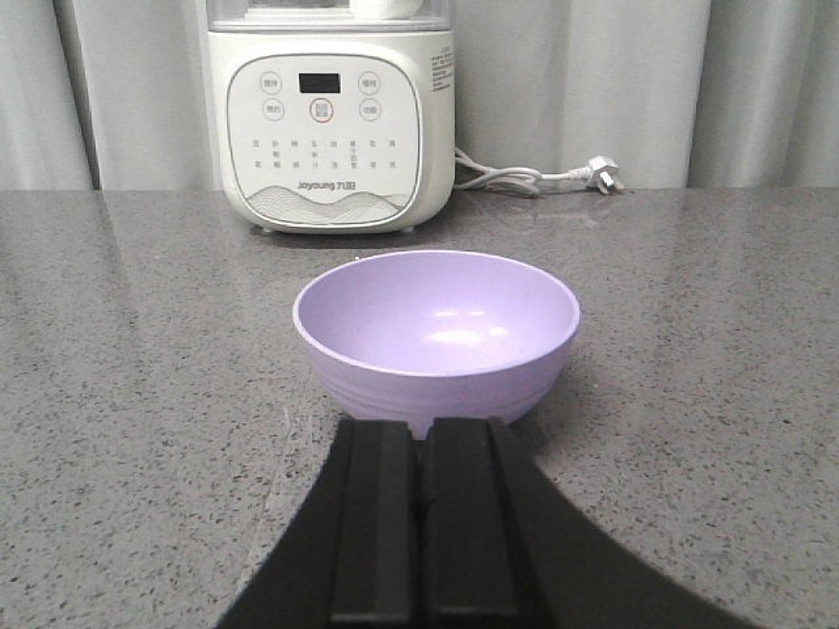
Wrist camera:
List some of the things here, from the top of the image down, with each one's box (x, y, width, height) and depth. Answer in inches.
white blender: [207, 0, 248, 233], 19.0 in
white power cord: [454, 148, 170, 49], 25.9 in
purple plastic bowl: [294, 250, 287, 189], 13.5 in

